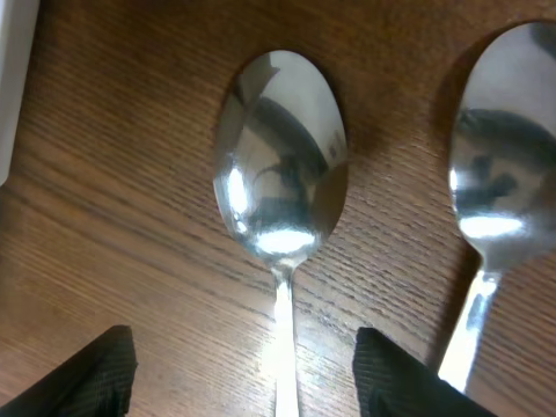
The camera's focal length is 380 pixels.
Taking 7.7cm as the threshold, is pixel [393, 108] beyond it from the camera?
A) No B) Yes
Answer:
B
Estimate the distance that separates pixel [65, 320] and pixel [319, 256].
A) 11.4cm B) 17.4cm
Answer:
A
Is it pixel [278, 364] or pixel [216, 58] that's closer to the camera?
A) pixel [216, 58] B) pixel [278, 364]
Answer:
A
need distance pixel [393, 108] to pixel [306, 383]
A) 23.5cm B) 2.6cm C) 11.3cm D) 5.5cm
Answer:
C
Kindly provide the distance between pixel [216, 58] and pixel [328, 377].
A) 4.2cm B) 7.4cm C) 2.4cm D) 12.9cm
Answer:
D
